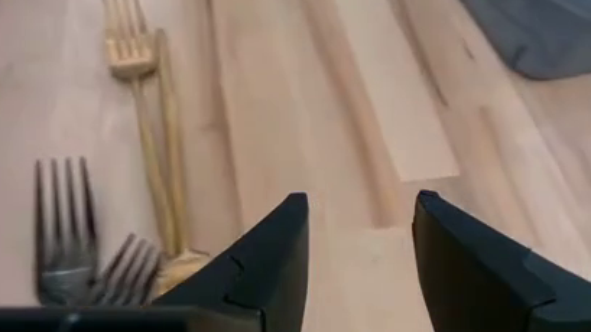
the on-screen vertical direction for getting the dark fork seen at 67,250 to the gold fork seen at 130,46 is up
On the horizontal axis of the image, the dark fork seen at 67,250 is positioned relative to the gripper on the left.
Increasing the gripper's distance from the gold fork seen at 130,46 requires a lateral move to the right.
